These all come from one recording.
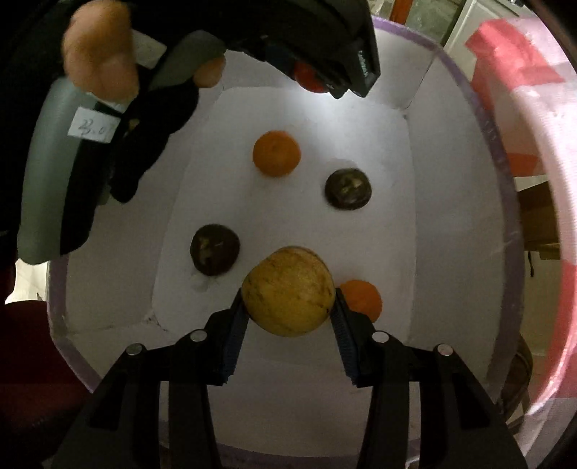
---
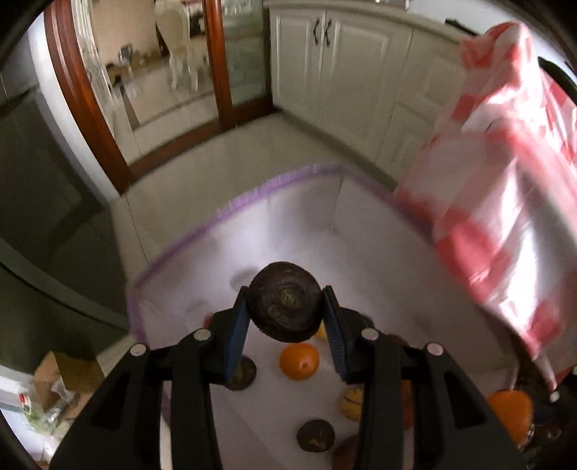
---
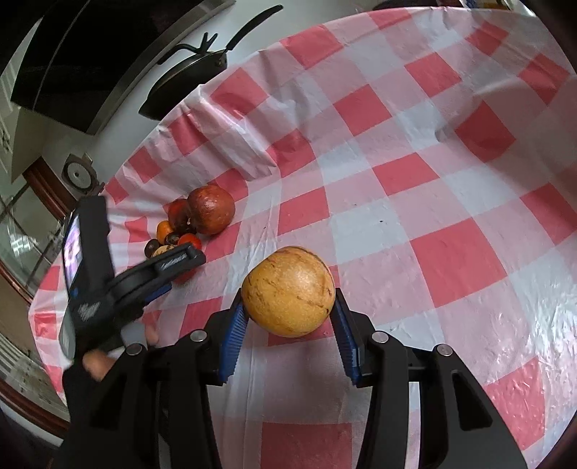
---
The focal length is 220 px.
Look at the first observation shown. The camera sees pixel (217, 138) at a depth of 22 centimetres.
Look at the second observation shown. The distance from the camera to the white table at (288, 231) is 25 centimetres.
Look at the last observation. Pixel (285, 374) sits 12 centimetres from the camera.
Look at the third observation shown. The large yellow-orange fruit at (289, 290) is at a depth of 10 centimetres.
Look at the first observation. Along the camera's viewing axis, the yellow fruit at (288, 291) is 9 centimetres out.
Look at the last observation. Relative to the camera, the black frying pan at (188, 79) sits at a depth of 40 centimetres.
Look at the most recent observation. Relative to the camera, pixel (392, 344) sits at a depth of 7 centimetres.
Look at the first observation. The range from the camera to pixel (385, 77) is 18 centimetres.
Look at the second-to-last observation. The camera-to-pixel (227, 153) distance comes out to 113 centimetres.
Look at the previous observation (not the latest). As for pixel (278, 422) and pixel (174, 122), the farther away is pixel (174, 122).
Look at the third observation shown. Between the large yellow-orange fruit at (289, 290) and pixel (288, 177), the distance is 22 centimetres.
